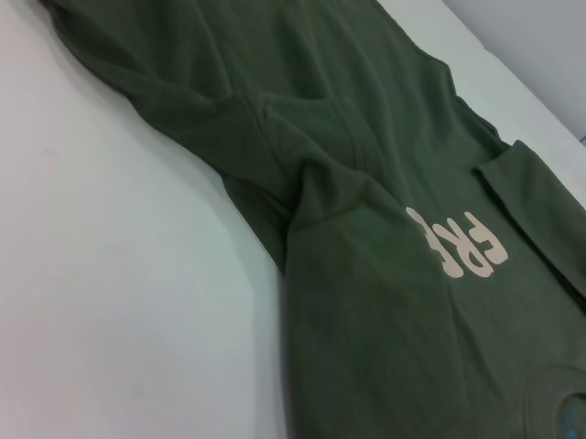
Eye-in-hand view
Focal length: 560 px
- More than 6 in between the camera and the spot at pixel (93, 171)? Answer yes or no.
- Yes.
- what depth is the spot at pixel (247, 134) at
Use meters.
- Roughly 0.278 m.
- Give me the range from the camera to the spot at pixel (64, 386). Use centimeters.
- Roughly 17.7 cm.
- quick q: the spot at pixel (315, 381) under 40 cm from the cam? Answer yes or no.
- Yes.
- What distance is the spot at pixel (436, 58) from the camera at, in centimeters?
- Roughly 64.5 cm.
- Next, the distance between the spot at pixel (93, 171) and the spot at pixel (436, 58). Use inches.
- Roughly 19.8 in.
